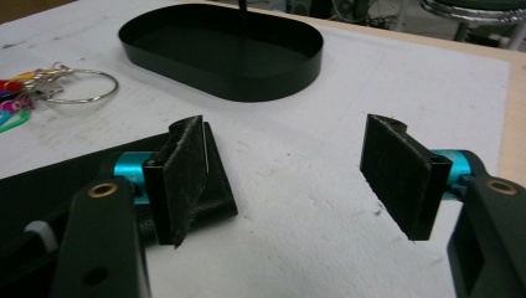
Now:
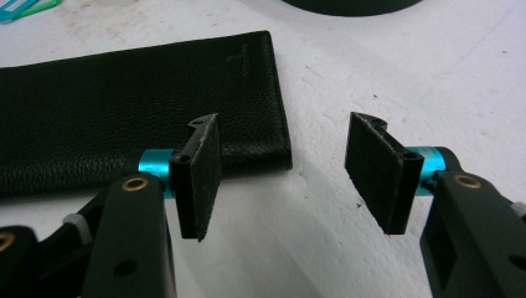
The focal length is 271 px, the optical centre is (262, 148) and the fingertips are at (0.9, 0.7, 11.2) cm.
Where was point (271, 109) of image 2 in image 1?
[217, 175]
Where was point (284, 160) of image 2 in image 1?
[232, 209]
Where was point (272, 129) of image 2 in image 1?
[220, 189]
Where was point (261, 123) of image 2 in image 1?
[211, 186]
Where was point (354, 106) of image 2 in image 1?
[275, 163]
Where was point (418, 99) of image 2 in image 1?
[317, 151]
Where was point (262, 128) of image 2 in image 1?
[212, 189]
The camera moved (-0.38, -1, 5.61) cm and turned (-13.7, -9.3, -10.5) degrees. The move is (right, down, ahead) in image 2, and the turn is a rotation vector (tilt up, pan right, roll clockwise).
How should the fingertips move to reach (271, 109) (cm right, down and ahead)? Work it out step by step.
In image 1: (217, 175)
Lens distortion: small
With the camera's turn undone = (217, 175) rotated by (13.7, 9.3, 10.5) degrees = (263, 106)
Parallax in x = 263 - 271 = -8 px, too small to triangulate
Depth ≈ 12.2 cm
Right of the camera = (x - centre x) · depth / focal length = (271 - 262) · 12.2 / 271 = 0.4 cm
Down from the camera = (y - centre y) · depth / focal length = (109 - 148) · 12.2 / 271 = -1.8 cm
From the fingertips = (right, down, depth) - fingertips = (0.4, -1.8, 12.2) - (0.9, 0.7, 11.2) = (-0.5, -2.5, 1.0) cm
Would closing now pinch that exact spot? no
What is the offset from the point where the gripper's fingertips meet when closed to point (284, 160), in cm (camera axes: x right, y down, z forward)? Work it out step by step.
In image 1: (232, 209)
Lens distortion: small
With the camera's turn undone = (232, 209) rotated by (13.7, 9.3, 10.5) degrees = (272, 141)
Parallax in y = 141 - 160 = -19 px
Pixels from centre = 141 - 148 = -7 px
Depth = (focal length · move down - pixels from centre · move ahead) / parallax = (271 · (-1) - (-7) · 5.61) / (-19) = (-271 - (-39.27)) / (-19) = -231.73 / (-19) = 12.2 cm
Right of the camera = (x - centre x) · depth / focal length = (284 - 262) · 12.2 / 271 = 1.0 cm
Down from the camera = (y - centre y) · depth / focal length = (160 - 148) · 12.2 / 271 = 0.5 cm
From the fingertips = (right, down, depth) - fingertips = (1.0, 0.5, 12.2) - (0.9, 0.7, 11.2) = (0.1, -0.2, 1.0) cm
Would closing now pinch that exact spot? maybe
